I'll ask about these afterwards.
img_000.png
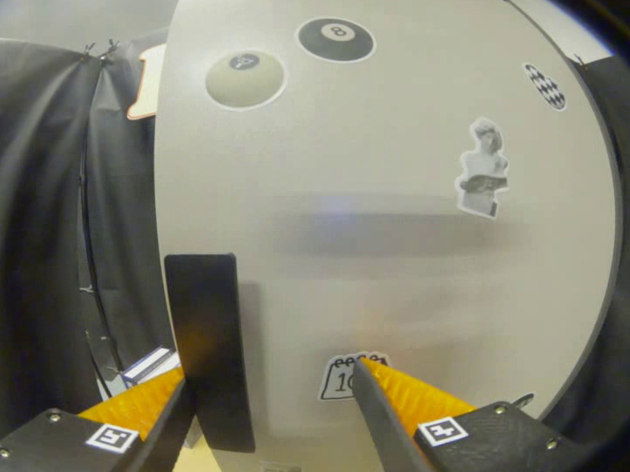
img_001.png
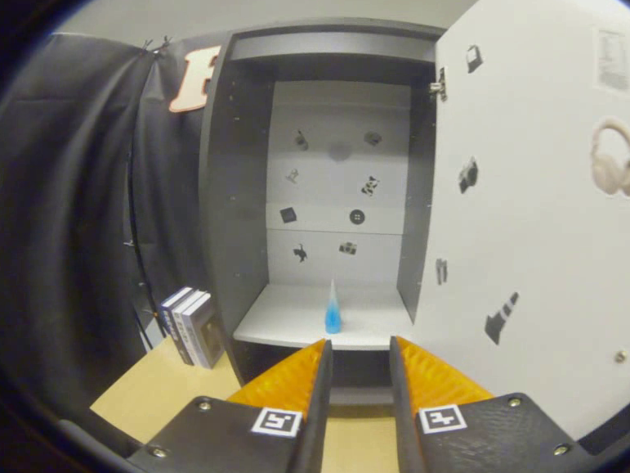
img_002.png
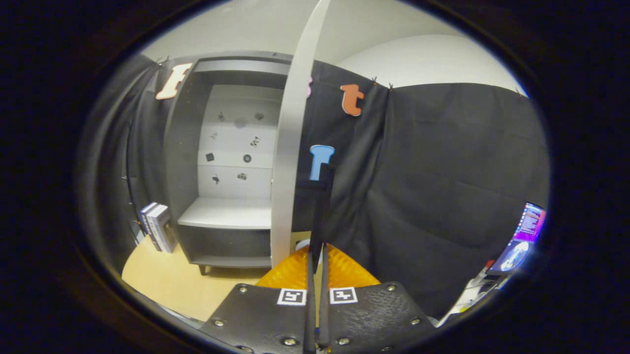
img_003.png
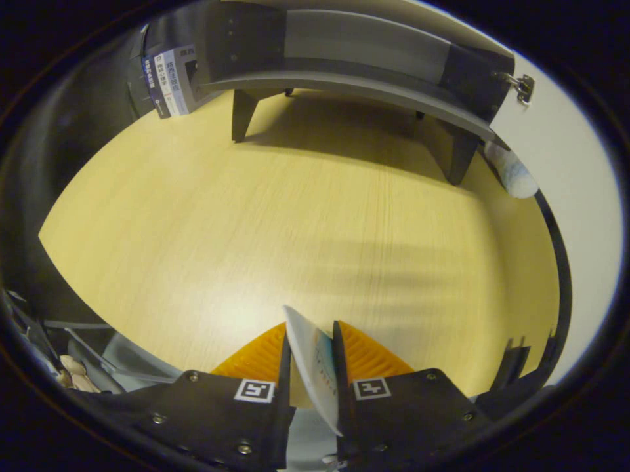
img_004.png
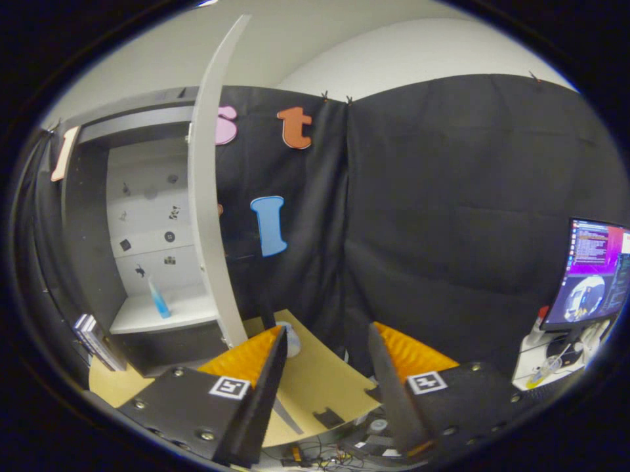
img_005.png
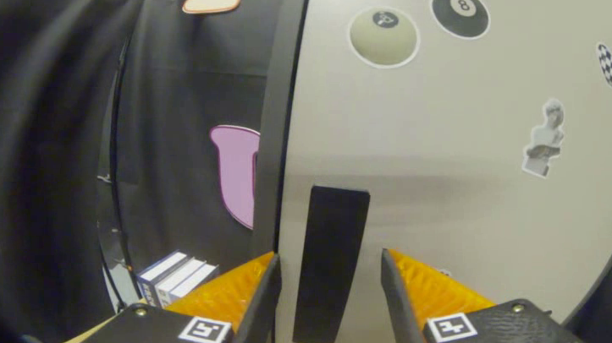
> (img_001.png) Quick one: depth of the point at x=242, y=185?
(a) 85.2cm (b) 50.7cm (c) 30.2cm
b
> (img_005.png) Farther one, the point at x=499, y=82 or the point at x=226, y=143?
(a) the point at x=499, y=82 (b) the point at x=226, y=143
b
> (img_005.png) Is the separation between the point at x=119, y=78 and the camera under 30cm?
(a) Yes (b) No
b
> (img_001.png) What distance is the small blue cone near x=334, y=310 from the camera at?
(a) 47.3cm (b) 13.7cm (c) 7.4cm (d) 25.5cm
a
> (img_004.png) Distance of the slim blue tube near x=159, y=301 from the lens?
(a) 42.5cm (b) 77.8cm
a
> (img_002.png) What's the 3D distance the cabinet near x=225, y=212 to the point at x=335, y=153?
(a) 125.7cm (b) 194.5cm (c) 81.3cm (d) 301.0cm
c
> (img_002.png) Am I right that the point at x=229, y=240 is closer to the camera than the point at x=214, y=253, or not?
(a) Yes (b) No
b
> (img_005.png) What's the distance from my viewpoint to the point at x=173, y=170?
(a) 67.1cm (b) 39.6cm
a
